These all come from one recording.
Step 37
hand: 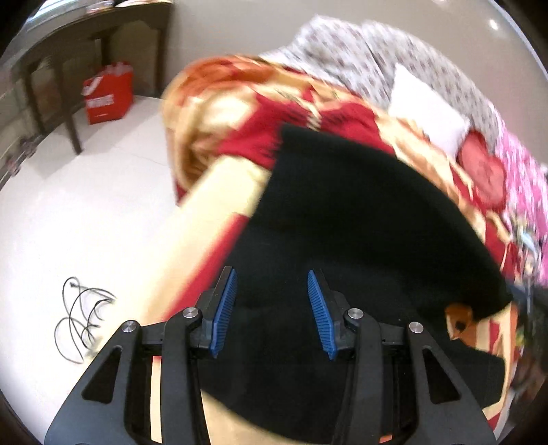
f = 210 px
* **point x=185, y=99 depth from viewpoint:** 313 millimeters.
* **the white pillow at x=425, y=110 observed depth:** 532 millimeters.
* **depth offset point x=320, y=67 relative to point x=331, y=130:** 403 millimeters.
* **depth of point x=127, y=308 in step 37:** 131 millimeters.
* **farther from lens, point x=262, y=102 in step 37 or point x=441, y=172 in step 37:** Point x=441, y=172 in step 37.
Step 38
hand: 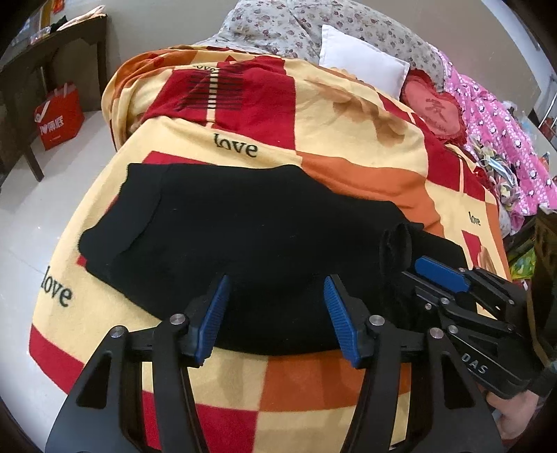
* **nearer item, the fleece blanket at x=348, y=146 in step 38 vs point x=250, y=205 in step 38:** Point x=250, y=205 in step 38.
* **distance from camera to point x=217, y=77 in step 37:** 332 millimeters.
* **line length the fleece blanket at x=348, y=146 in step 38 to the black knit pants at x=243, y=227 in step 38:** 226 millimeters.
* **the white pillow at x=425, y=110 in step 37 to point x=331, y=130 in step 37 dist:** 626 millimeters.
